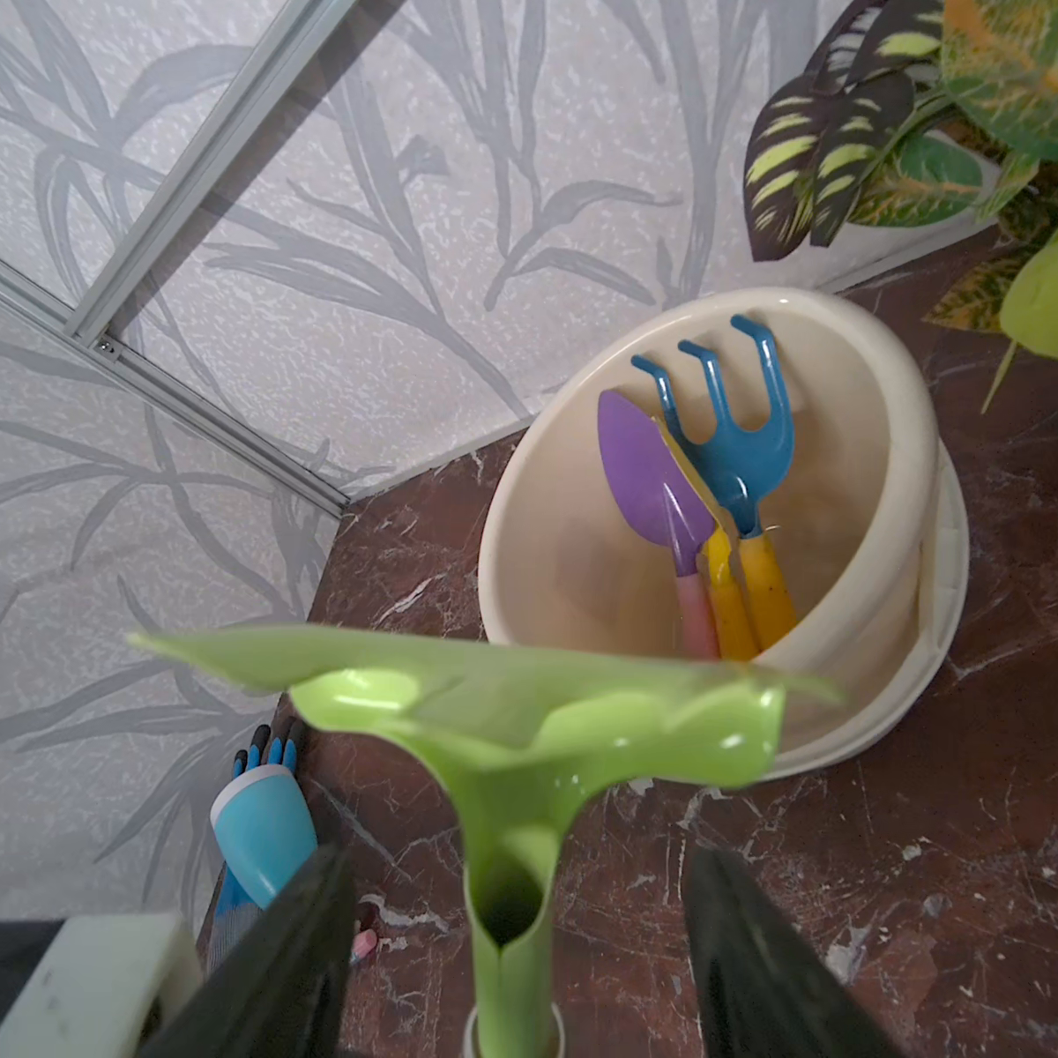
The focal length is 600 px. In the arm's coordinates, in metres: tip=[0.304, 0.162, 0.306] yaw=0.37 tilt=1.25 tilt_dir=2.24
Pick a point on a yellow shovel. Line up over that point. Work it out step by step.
Yellow shovel: at (722, 588)
Where the gripper would land: (941, 989)
Offset right in the picture ≈ -0.031 m
Offset up in the picture ≈ 0.175 m
Picture right, in the arm's axes = (cos(yaw), sin(yaw)) = (cos(0.37), sin(0.37)) = (0.932, 0.362)
Picture up, in the arm's axes = (-sin(yaw), cos(yaw)) = (-0.362, 0.932)
Move = offset right × picture right + offset up × picture up = -0.031 × (0.932, 0.362) + 0.175 × (-0.362, 0.932) = (-0.092, 0.152) m
Target = tip + move = (0.304, 0.162) + (-0.092, 0.152) = (0.212, 0.314) m
Length of the move = √((-0.092)² + 0.152²) = 0.178 m
Lined up before the move (within 0.02 m)? 0.178 ≥ 0.02, so no
